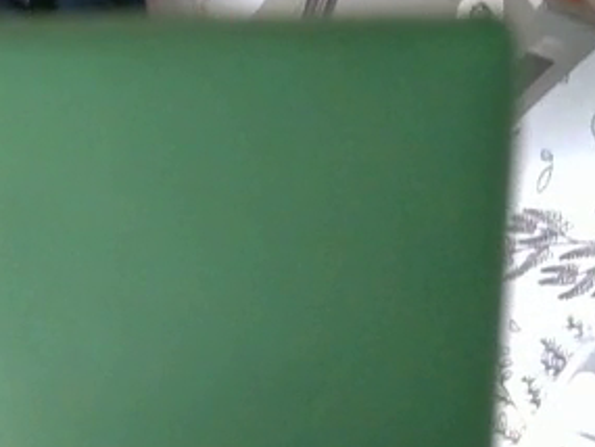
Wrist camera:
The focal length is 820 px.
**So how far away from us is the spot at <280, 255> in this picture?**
0.050 metres

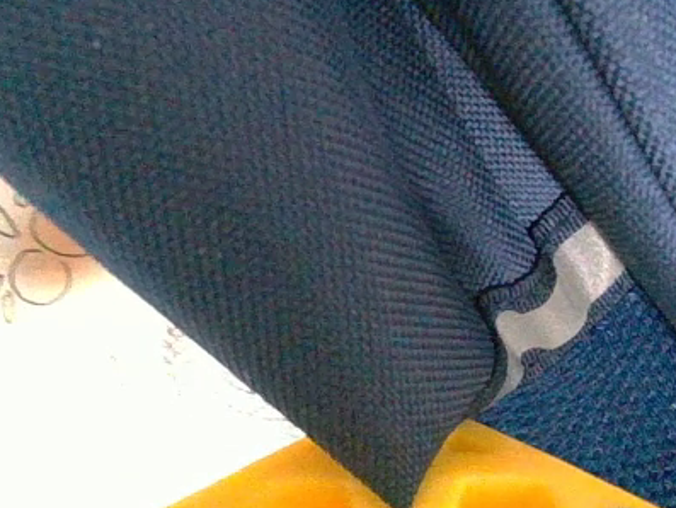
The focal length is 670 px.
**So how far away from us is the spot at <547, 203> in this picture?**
0.092 metres

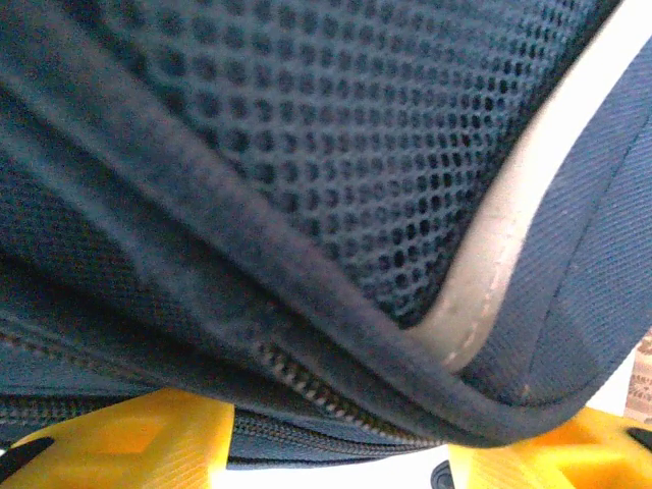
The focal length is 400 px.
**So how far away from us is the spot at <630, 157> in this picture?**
0.069 metres

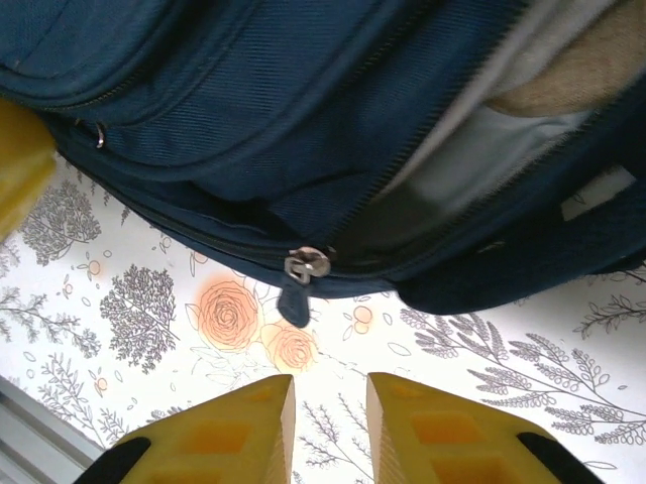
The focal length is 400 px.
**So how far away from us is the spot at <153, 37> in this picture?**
0.091 metres

